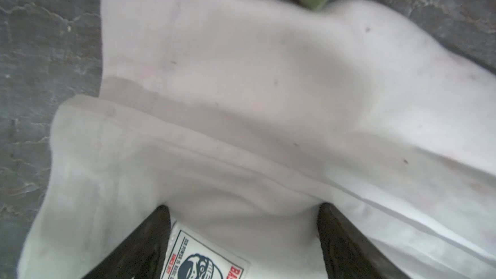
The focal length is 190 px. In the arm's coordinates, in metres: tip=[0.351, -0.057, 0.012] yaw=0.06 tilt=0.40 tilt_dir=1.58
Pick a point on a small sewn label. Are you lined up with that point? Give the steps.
Small sewn label: at (199, 264)
Where the gripper would land: (241, 219)
Error right in the picture ≈ -0.021 m
Error up in the picture ≈ -0.024 m
Picture right, in the arm's axes = (cos(yaw), sin(yaw)) = (cos(0.06), sin(0.06)) = (0.998, 0.060)
Picture up, in the arm's axes = (-sin(yaw), cos(yaw)) = (-0.060, 0.998)
Move = error right × picture right + error up × picture up = -0.021 × (0.998, 0.060) + (-0.024) × (-0.060, 0.998) = (-0.020, -0.025) m
Goal = tip + move = (0.351, -0.057) + (-0.020, -0.025) = (0.331, -0.082) m
Distance to move = √((-0.020)² + (-0.025)²) = 0.032 m
Lined up (within 0.02 m)? 0.032 ≥ 0.02, so no
